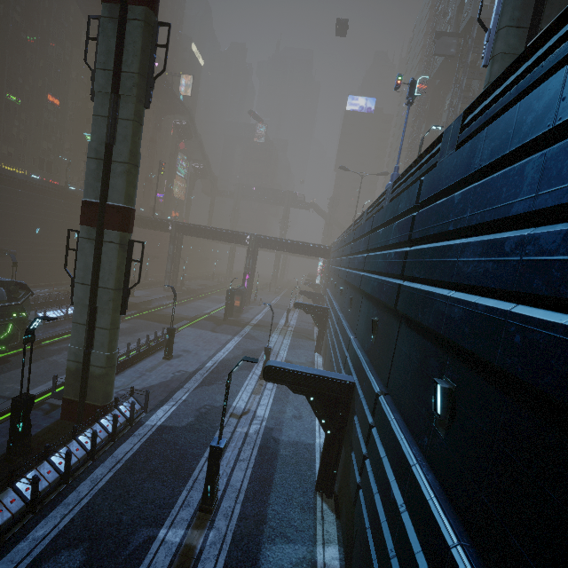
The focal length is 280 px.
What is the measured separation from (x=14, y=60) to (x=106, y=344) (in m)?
53.7

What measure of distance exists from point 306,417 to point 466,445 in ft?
46.6

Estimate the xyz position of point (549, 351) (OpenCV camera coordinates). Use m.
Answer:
(2.58, 0.66, 2.76)

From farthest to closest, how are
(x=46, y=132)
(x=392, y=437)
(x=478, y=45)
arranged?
(x=46, y=132) > (x=478, y=45) > (x=392, y=437)

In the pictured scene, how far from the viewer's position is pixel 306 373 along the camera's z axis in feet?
36.4

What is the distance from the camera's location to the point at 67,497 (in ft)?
31.6

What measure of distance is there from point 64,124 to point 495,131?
225 feet

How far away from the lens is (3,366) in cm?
1911

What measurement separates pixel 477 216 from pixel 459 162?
5.28 ft

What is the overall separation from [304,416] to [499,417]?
49.3ft

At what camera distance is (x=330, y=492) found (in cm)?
1134

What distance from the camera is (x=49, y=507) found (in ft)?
30.2

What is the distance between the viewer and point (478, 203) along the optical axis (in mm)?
4488

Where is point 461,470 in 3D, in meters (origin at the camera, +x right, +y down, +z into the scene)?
(2.56, 2.69, 4.08)

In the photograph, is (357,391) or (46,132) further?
(46,132)

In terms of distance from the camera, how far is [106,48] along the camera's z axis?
11656 mm

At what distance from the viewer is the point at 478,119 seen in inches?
232

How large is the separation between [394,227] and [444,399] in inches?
237

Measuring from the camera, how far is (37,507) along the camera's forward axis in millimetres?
9109

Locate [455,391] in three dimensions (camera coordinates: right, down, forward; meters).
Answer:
(2.77, 1.74, 4.58)

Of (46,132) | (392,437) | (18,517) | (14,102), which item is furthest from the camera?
(46,132)

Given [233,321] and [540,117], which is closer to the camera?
[540,117]

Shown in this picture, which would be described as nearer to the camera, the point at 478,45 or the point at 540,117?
the point at 540,117
